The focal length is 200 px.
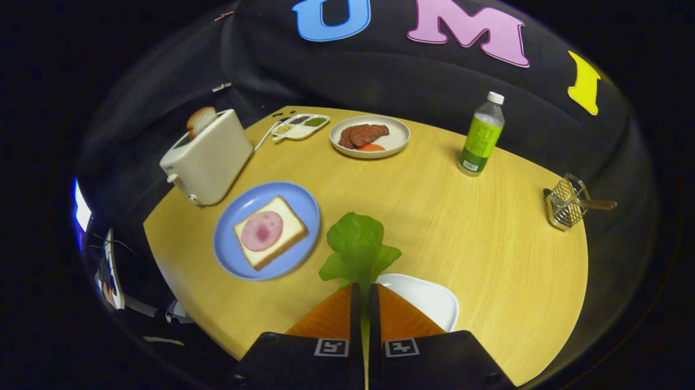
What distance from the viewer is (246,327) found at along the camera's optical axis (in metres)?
0.213

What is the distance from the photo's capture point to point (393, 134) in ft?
1.654

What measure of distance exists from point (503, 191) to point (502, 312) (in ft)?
0.944

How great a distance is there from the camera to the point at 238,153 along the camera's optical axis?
1.477 feet

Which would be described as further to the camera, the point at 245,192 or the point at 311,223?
the point at 245,192

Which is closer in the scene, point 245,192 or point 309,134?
point 245,192

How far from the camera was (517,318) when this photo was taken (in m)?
0.155

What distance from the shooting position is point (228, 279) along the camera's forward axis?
27.7cm

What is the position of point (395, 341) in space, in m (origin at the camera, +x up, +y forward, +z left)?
(-0.072, 0.061, -0.019)

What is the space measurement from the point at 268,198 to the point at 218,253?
157mm

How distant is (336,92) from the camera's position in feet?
2.211

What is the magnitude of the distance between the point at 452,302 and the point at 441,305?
0.016 meters

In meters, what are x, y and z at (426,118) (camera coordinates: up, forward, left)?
(0.300, 0.585, -0.253)

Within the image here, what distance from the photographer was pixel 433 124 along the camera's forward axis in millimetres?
586

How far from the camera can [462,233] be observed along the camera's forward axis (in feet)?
0.945

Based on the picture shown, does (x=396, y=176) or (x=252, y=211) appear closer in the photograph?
(x=252, y=211)

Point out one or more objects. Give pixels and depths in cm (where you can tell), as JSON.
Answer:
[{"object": "green-labelled bottle", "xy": [481, 135], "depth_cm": 30.1}, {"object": "white tray", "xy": [429, 298], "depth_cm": 21.8}, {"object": "wire rack", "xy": [566, 203]}, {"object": "leafy greens", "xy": [358, 245]}, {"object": "condiment tray", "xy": [300, 127], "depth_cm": 58.0}, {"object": "blue plate", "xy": [235, 217], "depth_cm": 35.0}]

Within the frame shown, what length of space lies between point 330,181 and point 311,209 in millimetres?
100
